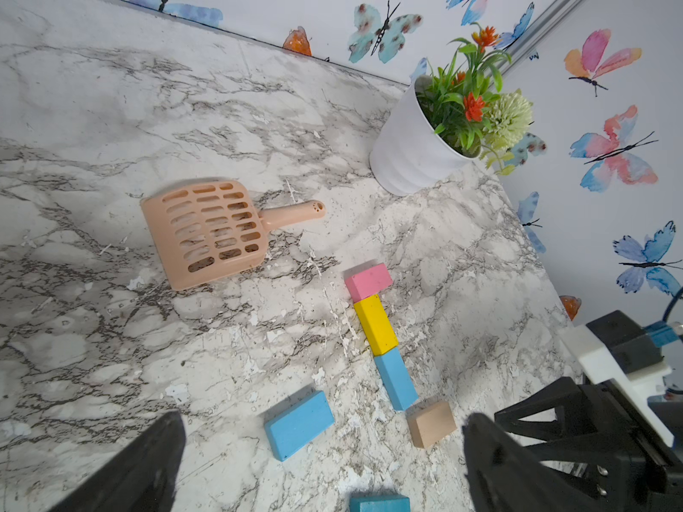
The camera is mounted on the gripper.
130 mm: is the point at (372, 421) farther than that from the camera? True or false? True
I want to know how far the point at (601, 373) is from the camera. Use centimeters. Roughly 20.8 cm from the viewpoint.
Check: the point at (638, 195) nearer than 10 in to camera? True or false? False
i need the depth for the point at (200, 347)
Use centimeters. Somewhere near 23.5 cm.
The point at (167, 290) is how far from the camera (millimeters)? Maybe 237 mm.
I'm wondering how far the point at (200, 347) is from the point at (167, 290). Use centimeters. ~5.4 cm
